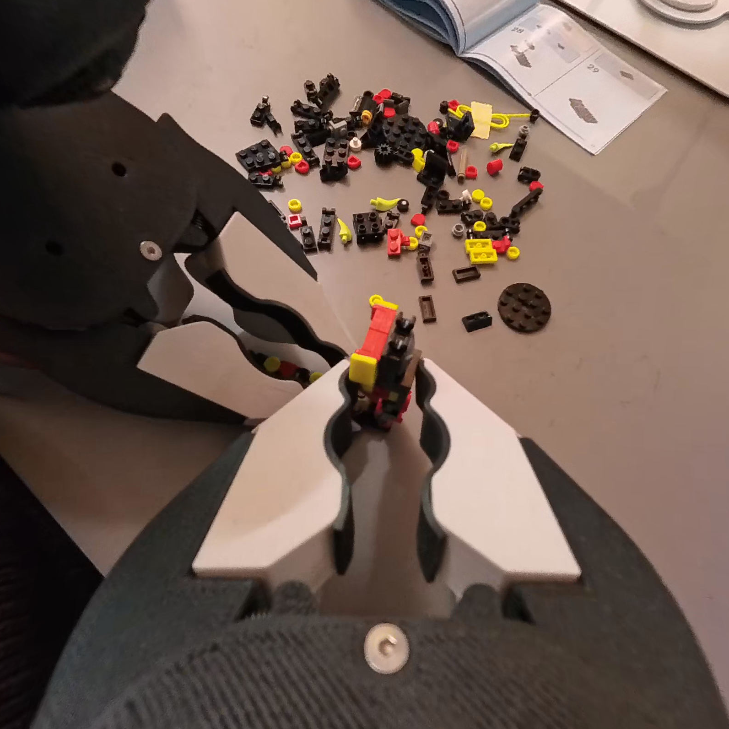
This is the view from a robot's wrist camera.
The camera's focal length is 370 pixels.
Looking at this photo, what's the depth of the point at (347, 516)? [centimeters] ~7.1 cm.
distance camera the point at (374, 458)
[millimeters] ~187 mm.
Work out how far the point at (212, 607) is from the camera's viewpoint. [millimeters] ~57 mm.
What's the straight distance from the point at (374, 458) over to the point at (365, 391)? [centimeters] ~7.4 cm.
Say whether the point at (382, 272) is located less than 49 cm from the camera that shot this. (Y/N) Y.
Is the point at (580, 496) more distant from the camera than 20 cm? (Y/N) N.
